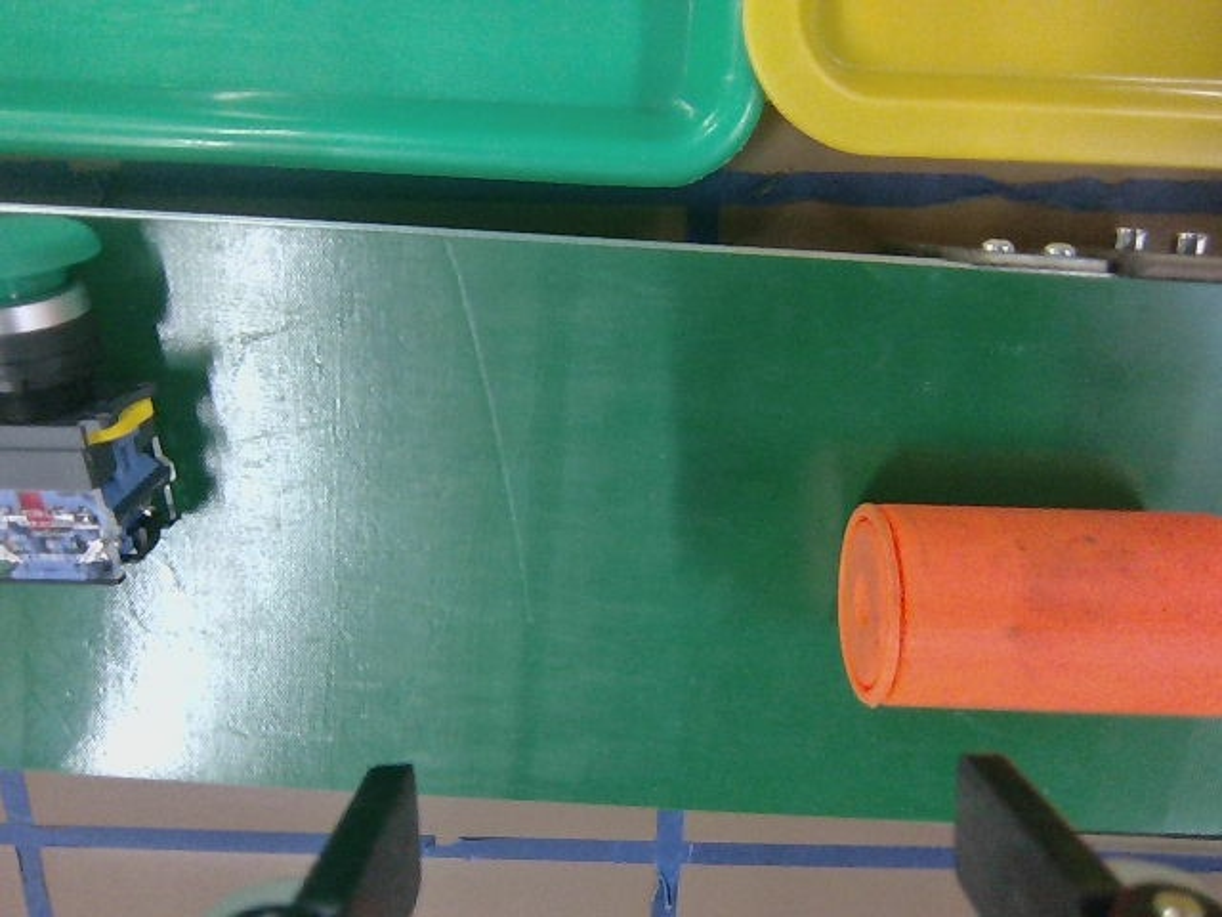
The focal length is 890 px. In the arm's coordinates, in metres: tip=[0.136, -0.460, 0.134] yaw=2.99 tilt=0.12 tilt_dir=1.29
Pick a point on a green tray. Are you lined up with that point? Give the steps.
Green tray: at (548, 90)
Going straight down, the gripper lands at: (665, 625)
Gap right in the picture ~ -0.029 m
Gap up in the picture ~ 0.138 m
Picture right, in the arm's axes = (cos(yaw), sin(yaw)) = (cos(2.99), sin(2.99)) = (-0.989, 0.151)
Picture up, in the arm's axes = (-sin(yaw), cos(yaw)) = (-0.151, -0.989)
Move = gap right * picture right + gap up * picture up = -0.029 * (-0.989, 0.151) + 0.138 * (-0.151, -0.989) = (0.008, -0.141) m
Goal = tip + move = (0.136, -0.460) + (0.008, -0.141) = (0.144, -0.601) m
Distance to move = sqrt(0.008**2 + (-0.141)**2) = 0.141 m
Lined up (within 0.02 m)? 0.141 >= 0.02, so no
